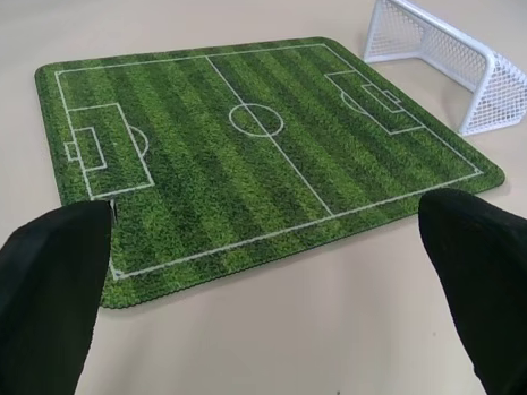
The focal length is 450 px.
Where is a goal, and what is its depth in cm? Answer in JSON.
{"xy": [489, 75], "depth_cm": 24.9}
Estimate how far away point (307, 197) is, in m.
0.22
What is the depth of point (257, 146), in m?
0.25
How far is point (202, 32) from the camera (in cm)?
35.7
